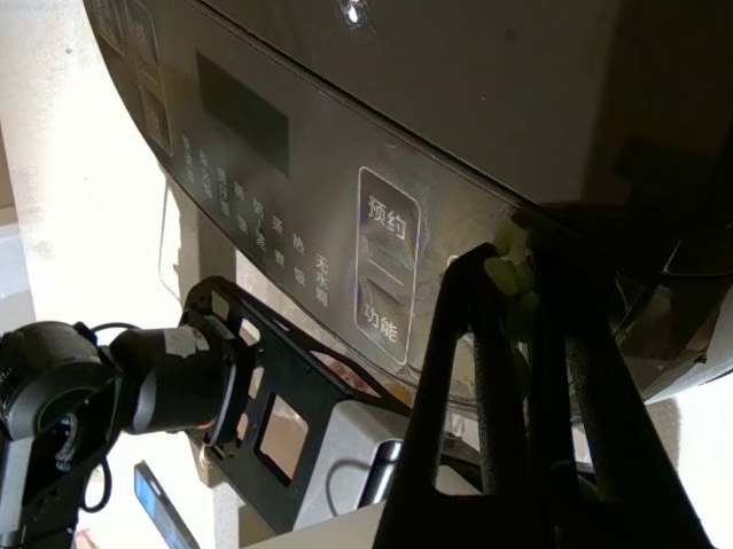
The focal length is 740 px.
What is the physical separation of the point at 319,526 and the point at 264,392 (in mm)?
245

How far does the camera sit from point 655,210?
3.99 inches

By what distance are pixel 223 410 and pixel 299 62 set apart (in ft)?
1.709

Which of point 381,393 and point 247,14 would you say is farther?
point 381,393

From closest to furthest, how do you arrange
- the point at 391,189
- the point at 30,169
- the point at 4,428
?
the point at 391,189, the point at 4,428, the point at 30,169

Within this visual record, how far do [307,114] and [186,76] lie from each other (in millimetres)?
59

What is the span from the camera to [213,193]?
0.217 m

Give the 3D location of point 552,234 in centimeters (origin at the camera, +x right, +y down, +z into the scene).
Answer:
(3.0, -0.7, 11.6)

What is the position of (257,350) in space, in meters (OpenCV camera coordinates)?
(-0.089, 0.063, 0.628)

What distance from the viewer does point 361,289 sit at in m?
0.169

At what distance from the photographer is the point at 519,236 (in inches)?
4.81

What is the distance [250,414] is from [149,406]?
0.276 ft

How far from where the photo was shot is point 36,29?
89.0 cm

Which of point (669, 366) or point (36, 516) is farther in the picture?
point (36, 516)

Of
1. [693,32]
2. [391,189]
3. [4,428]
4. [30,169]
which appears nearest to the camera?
[693,32]

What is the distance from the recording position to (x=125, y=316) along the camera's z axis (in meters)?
0.925

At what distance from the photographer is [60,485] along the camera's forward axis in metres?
0.573

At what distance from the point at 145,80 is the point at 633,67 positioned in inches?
6.67

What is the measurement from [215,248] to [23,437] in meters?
0.249

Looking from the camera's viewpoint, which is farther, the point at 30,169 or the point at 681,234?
the point at 30,169

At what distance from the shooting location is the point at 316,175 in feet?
0.546

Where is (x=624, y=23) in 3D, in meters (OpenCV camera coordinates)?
(0.034, -0.033, 0.094)

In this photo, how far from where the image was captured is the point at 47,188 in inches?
40.63
